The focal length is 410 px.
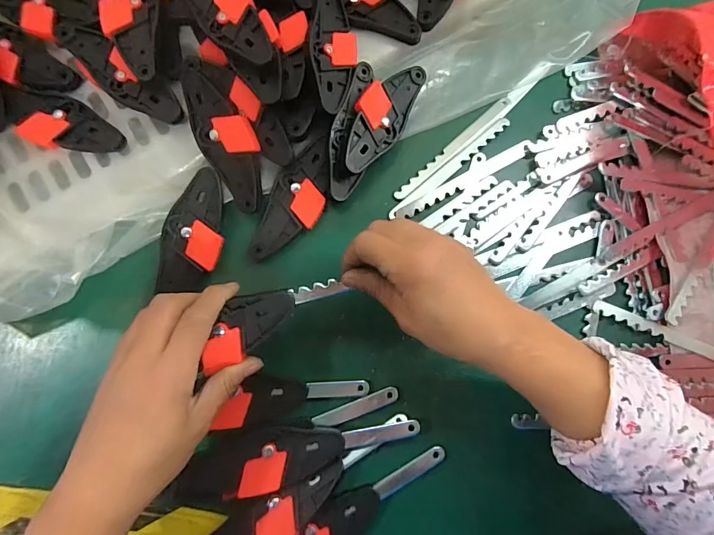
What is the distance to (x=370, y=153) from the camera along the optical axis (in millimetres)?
360

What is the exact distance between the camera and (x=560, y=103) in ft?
1.262

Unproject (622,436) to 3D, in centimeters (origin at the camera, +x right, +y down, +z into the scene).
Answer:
(15.4, 9.8, 22.8)

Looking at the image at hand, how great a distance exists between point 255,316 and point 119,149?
20.5 centimetres

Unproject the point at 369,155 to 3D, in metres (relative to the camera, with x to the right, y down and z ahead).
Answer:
(0.012, -0.100, 0.360)

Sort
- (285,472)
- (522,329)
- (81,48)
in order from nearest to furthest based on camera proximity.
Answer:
(522,329)
(285,472)
(81,48)

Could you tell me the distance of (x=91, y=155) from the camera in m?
0.375

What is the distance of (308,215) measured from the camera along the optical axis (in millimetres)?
367

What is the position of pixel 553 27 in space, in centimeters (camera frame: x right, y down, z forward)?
(19.7, -24.0, 38.7)

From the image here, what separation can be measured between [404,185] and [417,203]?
22 millimetres

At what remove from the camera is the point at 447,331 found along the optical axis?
252 mm

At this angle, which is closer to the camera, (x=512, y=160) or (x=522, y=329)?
(x=522, y=329)

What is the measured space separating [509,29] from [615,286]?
274mm

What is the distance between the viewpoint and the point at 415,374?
35.3 cm

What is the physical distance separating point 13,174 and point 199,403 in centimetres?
27.4

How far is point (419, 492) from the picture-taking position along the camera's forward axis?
0.337m

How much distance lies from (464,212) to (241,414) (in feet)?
0.851

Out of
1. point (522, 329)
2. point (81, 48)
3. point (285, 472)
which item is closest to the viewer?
point (522, 329)

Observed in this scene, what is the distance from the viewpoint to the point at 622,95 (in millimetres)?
364

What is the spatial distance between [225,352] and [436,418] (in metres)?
0.182

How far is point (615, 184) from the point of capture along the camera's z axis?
1.196 feet

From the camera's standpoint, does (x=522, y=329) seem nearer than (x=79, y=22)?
Yes

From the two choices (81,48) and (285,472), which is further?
(81,48)
